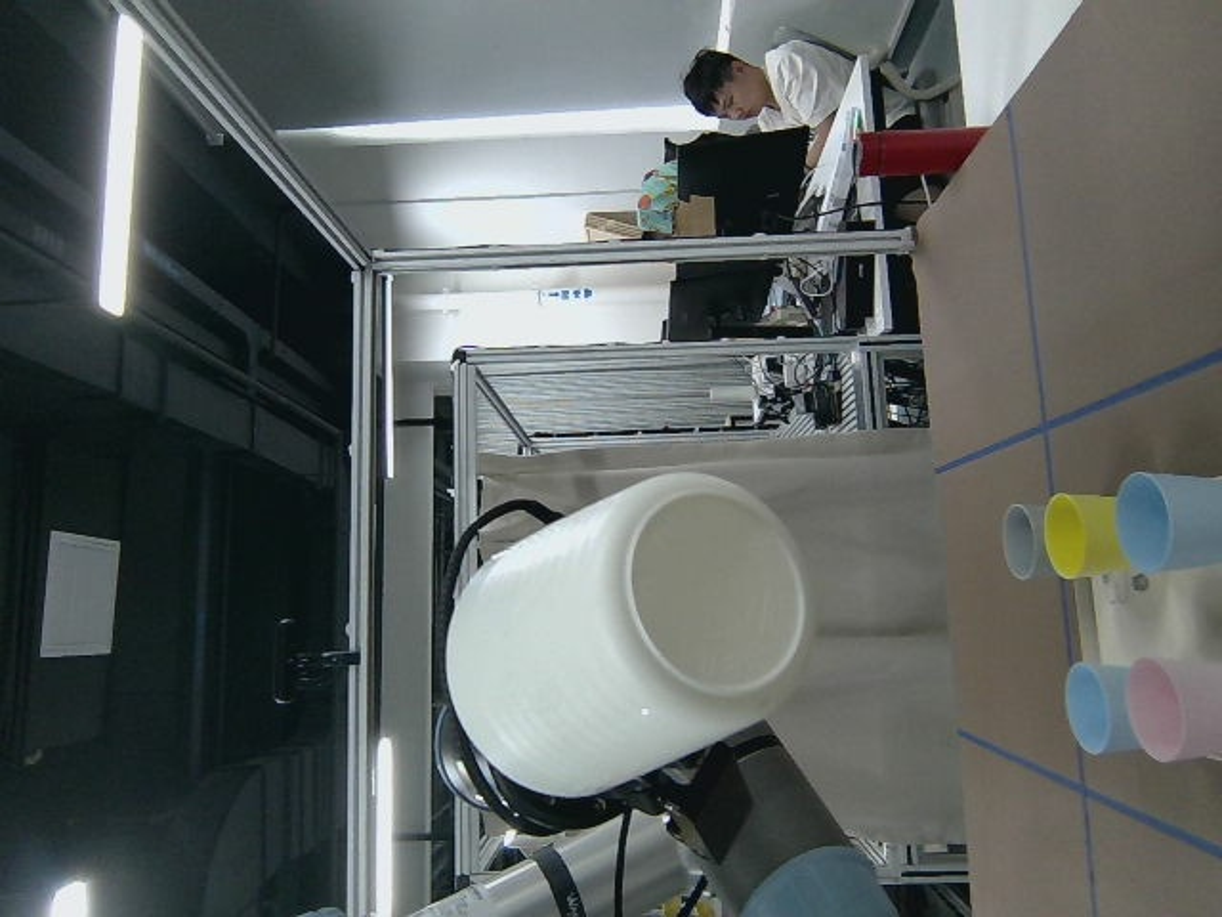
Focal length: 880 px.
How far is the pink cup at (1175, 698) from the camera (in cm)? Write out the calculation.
Real span: about 7.1 cm
Edges: (1175, 660), (1175, 759)
Span in pixels = 759 - 660 = 99 px
Depth = focal length * real span / span in pixels = 880 * 7.1 / 99 = 63.1 cm
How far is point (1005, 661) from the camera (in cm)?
115.3
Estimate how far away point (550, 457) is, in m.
2.022
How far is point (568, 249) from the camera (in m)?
1.456
